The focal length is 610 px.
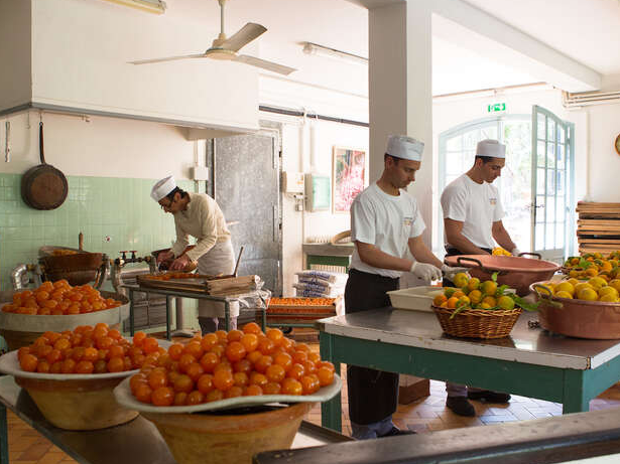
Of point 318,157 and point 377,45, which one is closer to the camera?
point 377,45

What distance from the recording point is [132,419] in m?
1.66

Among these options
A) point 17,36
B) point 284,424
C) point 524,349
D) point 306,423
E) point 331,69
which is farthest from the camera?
point 331,69

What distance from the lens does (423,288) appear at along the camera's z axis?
3091 millimetres

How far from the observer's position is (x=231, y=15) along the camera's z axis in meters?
5.47

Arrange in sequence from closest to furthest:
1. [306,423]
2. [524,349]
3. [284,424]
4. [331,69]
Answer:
[284,424]
[306,423]
[524,349]
[331,69]

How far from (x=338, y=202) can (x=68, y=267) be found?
489 cm

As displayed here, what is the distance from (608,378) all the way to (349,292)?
1.51 meters

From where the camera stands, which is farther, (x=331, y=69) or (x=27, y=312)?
(x=331, y=69)

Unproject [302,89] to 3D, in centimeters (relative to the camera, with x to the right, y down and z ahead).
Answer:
(-10, -198, 841)

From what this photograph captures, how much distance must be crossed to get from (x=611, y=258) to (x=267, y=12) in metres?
3.50

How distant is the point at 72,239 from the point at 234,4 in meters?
2.66

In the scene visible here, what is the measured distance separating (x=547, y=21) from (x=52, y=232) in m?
5.24

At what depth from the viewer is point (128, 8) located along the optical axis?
15.9ft

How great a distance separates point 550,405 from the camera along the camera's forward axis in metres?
4.26

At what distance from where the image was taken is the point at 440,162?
10.3m

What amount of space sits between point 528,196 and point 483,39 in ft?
16.3

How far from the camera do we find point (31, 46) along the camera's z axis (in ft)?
14.1

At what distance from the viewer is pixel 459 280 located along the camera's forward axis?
97.4 inches

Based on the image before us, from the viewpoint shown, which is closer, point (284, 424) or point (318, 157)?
point (284, 424)

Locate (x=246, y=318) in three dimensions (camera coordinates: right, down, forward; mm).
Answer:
(-800, 1093, 7662)

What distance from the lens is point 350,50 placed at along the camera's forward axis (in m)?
6.71

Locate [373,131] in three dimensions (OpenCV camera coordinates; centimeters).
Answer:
(47, -74, 449)
